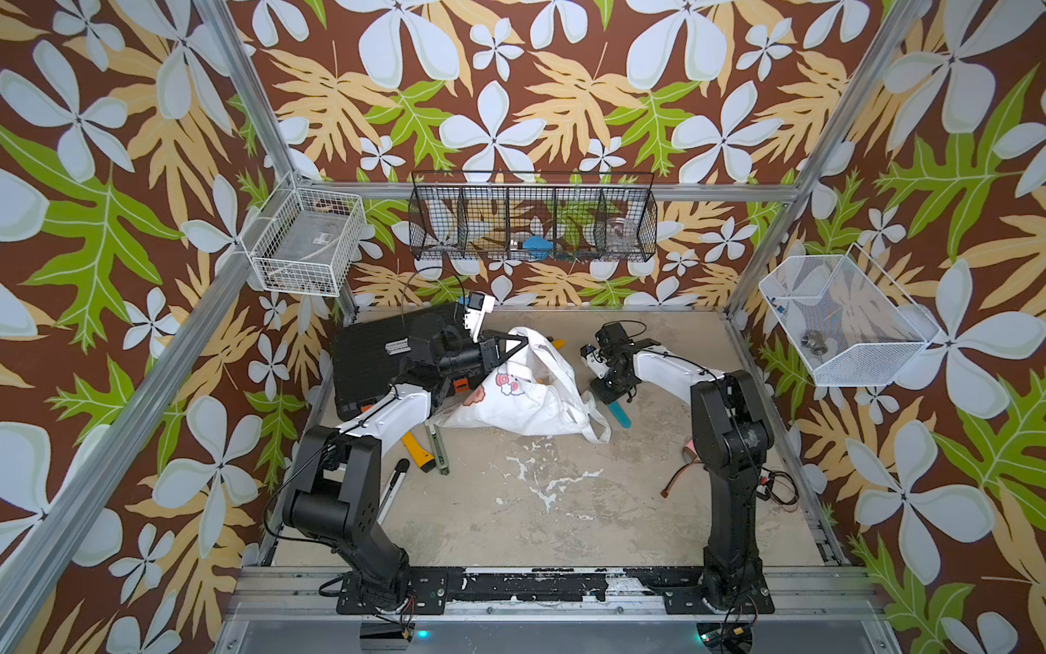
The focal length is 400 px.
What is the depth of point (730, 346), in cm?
116.5
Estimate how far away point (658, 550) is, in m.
0.810
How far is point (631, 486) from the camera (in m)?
0.894
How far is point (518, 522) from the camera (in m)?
0.844
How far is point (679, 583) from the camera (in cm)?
77.1
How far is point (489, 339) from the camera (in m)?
0.720
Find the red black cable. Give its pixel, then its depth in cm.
(679, 471), 91.0 cm
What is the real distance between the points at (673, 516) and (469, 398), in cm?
50.4
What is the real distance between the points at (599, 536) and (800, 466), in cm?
54.6
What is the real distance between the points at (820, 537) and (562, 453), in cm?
56.7
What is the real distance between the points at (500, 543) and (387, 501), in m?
0.259
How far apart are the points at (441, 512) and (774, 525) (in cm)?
71.0
